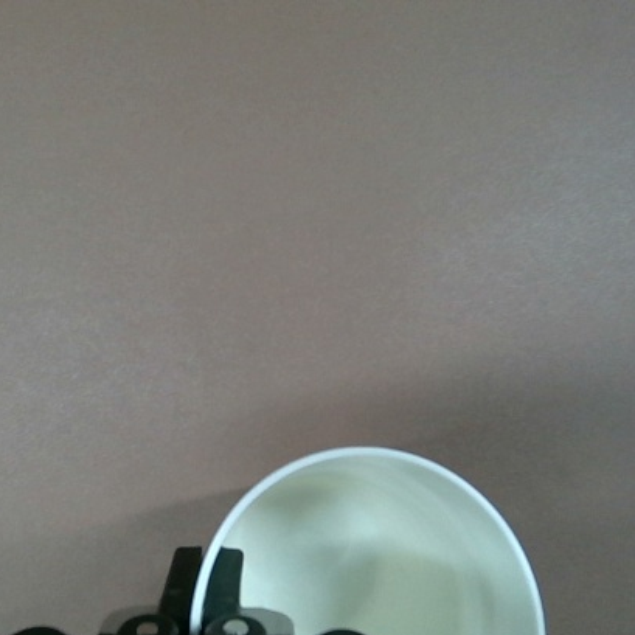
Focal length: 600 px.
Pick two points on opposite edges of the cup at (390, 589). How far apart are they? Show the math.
True size ≈ 8.3 cm
Edge pixels: (195, 596), (536, 585)
Size in the image = √((536 - 195)² + (596 - 585)²) = 341 px
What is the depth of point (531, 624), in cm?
14.3
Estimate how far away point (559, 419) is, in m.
0.205
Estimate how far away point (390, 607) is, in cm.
19.3
